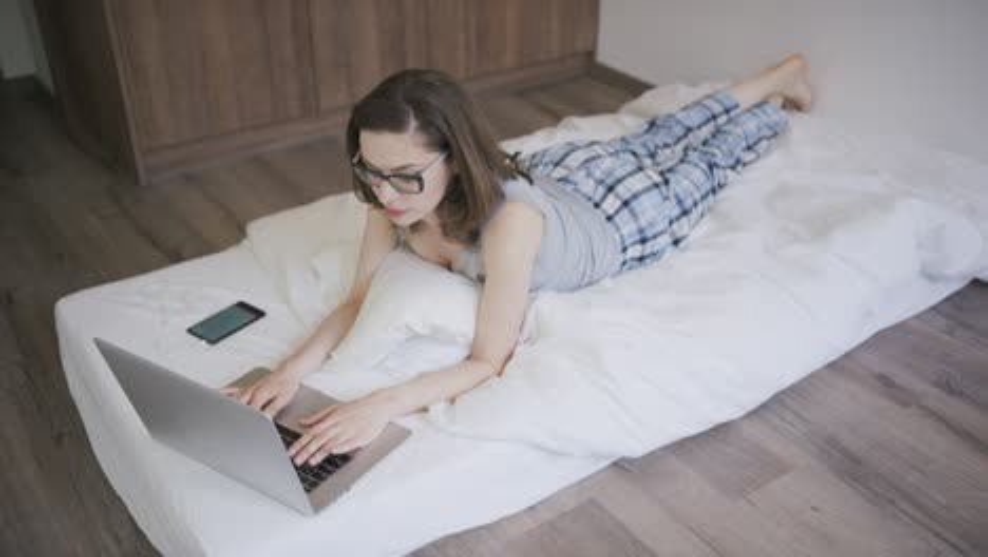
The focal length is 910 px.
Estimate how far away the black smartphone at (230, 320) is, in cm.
179.1
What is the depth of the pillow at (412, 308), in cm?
163.1
